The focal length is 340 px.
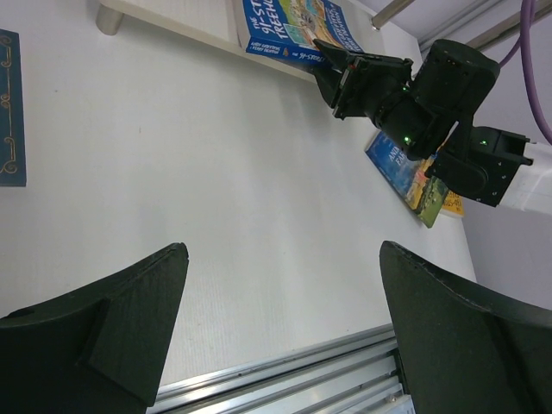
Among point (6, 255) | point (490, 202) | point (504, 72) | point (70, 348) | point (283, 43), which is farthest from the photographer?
point (504, 72)

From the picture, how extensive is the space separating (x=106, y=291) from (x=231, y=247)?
32.7cm

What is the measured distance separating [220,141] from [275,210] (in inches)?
4.74

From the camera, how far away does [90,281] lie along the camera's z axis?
1.037ft

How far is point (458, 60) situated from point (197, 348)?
38.5cm

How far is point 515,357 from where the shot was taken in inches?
2.41

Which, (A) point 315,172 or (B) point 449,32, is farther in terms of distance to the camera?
(B) point 449,32

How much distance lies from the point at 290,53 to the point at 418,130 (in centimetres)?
19.9

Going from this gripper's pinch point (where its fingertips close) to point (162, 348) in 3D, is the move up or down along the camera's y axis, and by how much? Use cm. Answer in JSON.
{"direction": "down", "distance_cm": 3.1}

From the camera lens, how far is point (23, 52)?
329mm

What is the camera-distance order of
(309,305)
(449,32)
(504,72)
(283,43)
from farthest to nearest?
(449,32) > (504,72) > (309,305) > (283,43)

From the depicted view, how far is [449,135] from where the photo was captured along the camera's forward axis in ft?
1.17

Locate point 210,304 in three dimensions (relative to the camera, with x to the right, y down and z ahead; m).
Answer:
(-0.079, 0.110, 0.382)

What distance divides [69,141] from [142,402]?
0.31 meters

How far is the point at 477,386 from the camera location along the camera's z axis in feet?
0.24

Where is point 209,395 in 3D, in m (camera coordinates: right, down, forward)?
(-0.076, 0.200, 0.356)

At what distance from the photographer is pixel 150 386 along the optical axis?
110 mm

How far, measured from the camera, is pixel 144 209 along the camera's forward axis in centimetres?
36.3

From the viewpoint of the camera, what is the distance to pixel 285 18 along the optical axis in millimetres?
452

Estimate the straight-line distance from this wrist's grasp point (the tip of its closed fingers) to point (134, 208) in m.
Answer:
0.26

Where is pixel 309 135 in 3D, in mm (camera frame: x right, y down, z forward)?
(47, -117, 552)

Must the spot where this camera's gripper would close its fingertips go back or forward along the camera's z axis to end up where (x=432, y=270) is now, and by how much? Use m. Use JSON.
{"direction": "back", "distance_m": 0.044}

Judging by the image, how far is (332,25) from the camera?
0.51 m

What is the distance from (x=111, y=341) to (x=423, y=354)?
89 millimetres

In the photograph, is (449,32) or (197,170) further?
(449,32)

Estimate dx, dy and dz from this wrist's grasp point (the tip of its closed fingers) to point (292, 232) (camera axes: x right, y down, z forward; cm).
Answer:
(1.7, 1.6, 33.1)

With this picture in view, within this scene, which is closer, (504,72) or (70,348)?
(70,348)
